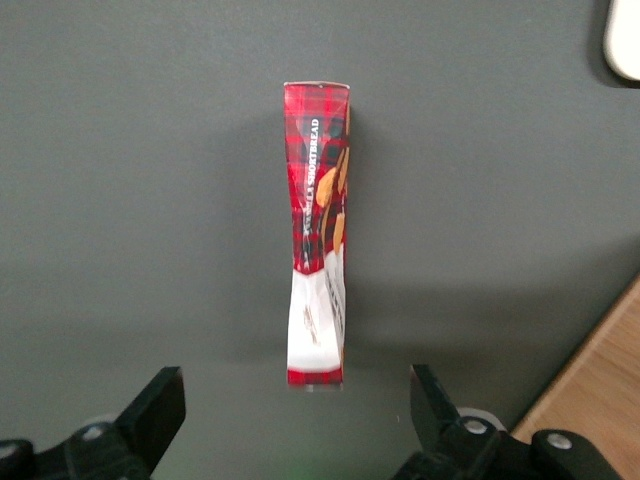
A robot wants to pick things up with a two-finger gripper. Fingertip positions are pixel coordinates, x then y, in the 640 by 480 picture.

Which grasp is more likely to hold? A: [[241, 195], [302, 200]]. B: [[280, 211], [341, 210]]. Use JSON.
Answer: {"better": "B", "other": "finger_hits_object"}

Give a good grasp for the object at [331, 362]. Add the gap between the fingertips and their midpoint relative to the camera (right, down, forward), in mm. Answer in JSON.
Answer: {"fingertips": [[279, 241], [340, 242]], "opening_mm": 43, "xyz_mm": [-9, -2, 275]}

